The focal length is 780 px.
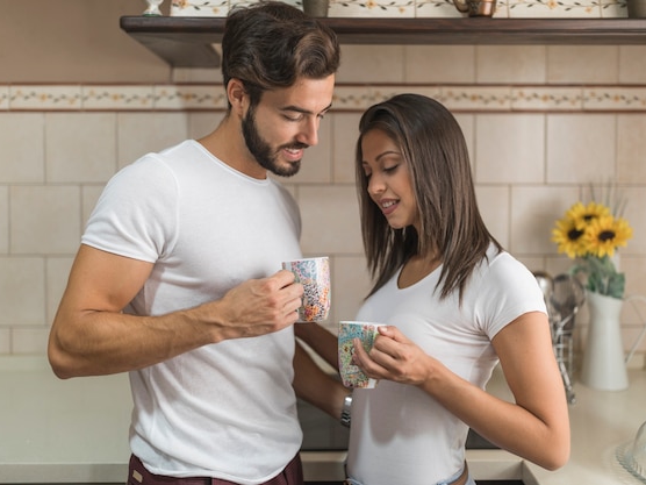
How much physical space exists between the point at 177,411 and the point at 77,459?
33 cm

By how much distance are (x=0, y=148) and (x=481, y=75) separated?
125 centimetres

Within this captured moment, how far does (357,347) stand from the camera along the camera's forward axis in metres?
1.14

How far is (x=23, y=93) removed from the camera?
200cm

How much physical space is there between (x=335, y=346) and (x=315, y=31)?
1.92 ft

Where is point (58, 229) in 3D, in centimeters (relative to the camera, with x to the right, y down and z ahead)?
(-69, -3, 203)

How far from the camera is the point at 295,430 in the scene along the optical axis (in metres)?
1.30

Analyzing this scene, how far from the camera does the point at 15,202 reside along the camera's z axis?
2.03m

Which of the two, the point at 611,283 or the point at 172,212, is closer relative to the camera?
the point at 172,212

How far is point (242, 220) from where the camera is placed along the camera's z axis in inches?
48.8

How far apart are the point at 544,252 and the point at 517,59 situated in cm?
50

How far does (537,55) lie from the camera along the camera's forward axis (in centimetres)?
200

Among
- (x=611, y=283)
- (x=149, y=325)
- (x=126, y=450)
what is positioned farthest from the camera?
(x=611, y=283)

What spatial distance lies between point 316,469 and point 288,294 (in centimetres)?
46

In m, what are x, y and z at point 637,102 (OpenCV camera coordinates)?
(0.81, -0.36, 2.02)

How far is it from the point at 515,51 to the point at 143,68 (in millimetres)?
952

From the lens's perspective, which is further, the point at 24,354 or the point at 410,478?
the point at 24,354

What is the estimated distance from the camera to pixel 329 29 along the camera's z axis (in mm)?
1231

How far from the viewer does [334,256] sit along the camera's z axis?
80.4 inches

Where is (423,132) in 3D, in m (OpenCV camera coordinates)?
(0.16, -0.17, 1.23)

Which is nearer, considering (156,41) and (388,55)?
(156,41)

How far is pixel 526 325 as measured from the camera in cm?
111

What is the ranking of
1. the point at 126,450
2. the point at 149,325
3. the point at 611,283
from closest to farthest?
the point at 149,325 → the point at 126,450 → the point at 611,283
